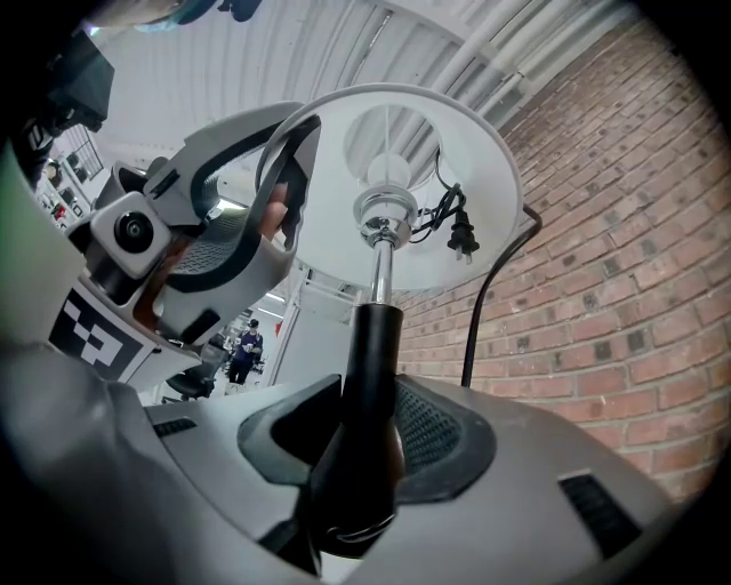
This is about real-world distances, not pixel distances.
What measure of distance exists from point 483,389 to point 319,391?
0.54 metres

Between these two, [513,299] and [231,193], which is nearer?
[513,299]

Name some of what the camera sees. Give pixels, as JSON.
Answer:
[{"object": "shade", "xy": [486, 171]}]

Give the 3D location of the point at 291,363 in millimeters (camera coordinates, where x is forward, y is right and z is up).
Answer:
(772, -369, -360)

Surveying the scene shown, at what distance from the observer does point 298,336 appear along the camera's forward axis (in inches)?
32.74

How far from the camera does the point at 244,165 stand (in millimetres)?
1499

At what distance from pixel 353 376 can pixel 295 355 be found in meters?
0.82

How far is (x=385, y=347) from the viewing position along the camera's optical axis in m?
0.10

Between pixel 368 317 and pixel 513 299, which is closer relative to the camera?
pixel 368 317

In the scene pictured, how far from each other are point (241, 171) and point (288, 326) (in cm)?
207.5

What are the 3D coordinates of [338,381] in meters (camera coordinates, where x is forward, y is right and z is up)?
(0.100, -0.018, -0.056)

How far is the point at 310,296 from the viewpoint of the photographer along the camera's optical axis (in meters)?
1.62

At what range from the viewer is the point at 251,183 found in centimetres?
160.3

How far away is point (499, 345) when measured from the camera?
420mm

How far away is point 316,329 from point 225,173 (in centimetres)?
228.4

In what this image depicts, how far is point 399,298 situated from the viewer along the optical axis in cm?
111.6

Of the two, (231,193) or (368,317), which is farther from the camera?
(231,193)

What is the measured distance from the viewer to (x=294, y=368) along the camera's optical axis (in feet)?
2.52
